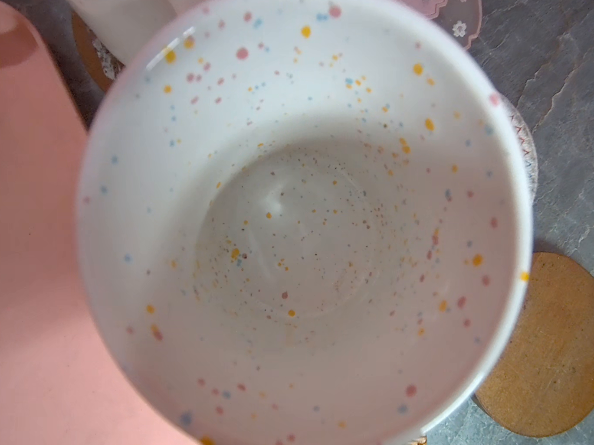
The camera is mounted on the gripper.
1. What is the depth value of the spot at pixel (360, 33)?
61 mm.
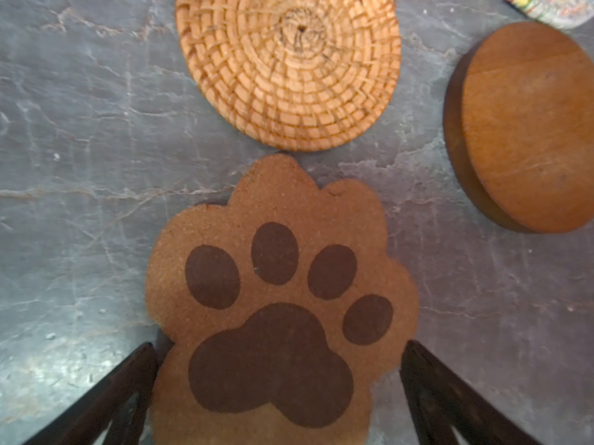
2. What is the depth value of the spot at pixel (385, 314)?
116 mm.
